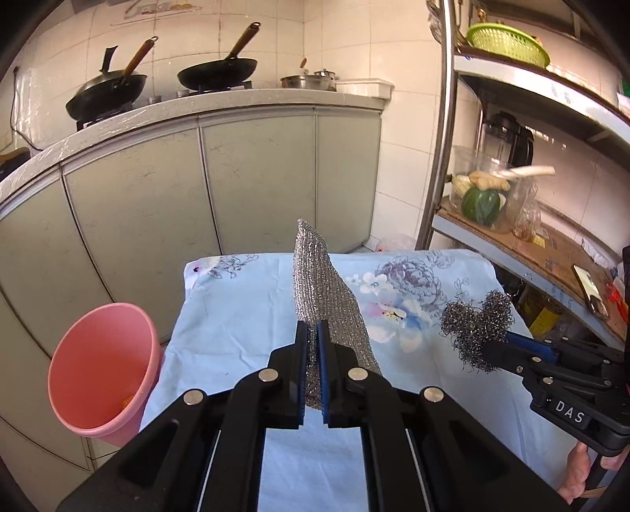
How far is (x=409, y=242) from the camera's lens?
1.039 meters

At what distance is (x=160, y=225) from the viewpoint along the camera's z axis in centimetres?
56.8

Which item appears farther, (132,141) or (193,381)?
(132,141)

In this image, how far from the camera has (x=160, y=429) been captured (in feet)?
0.149

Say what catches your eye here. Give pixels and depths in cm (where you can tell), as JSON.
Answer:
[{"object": "light blue floral cloth", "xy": [244, 311], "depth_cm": 31.2}, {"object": "metal shelf rack", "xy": [445, 130], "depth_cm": 41.2}, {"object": "pink bin", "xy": [104, 364]}]

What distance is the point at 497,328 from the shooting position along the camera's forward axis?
0.138m

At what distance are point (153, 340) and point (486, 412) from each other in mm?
406

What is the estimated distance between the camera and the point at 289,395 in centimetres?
7.1

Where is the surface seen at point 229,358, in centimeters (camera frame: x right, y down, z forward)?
(-9.6, 10.5, 25.3)

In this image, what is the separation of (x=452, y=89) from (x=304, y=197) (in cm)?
62.4

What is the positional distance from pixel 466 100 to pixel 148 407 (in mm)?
1107

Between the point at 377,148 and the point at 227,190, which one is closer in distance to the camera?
the point at 227,190

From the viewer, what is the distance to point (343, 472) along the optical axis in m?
0.156

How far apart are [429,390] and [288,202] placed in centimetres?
81.7

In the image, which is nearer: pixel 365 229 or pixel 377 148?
pixel 377 148

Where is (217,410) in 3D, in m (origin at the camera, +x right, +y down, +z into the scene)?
(-0.031, 0.046, 0.064)

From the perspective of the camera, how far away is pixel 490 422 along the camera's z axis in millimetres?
172

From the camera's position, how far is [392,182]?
3.364ft
